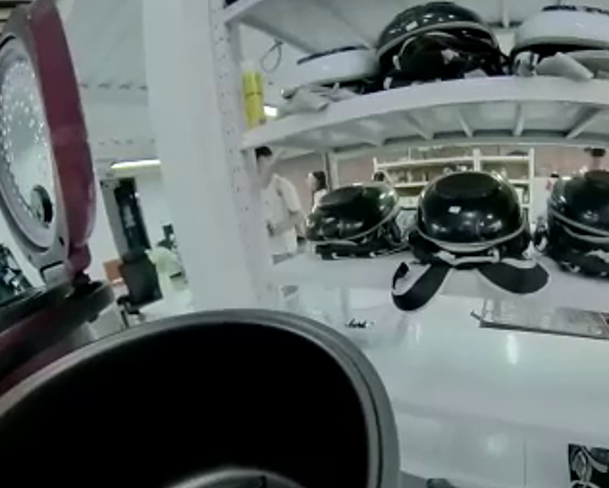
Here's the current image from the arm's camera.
distance between the spot at pixel (529, 114) and the spot at pixel (157, 296) (centimeters): 417.7
the spot at pixel (569, 189) camera distance (centimeters): 64.3
nearer the camera, the spot at pixel (530, 186) or the spot at pixel (519, 353): spot at pixel (519, 353)
range to the spot at pixel (529, 155) (centimeters): 460.0
larger camera distance the spot at pixel (455, 359) or the spot at pixel (529, 114): spot at pixel (455, 359)
